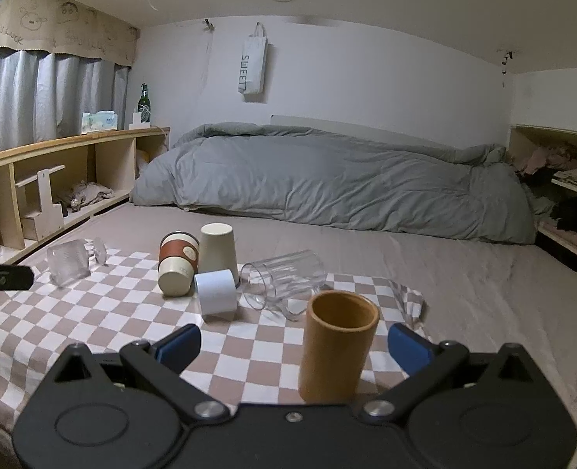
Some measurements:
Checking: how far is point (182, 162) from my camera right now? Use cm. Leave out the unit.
111.8

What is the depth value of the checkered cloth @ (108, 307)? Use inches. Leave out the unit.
15.6

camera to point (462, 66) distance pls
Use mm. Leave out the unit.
1201

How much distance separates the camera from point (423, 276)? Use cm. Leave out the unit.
76.0

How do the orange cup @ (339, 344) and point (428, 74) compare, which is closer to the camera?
orange cup @ (339, 344)

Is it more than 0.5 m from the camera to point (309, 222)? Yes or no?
yes

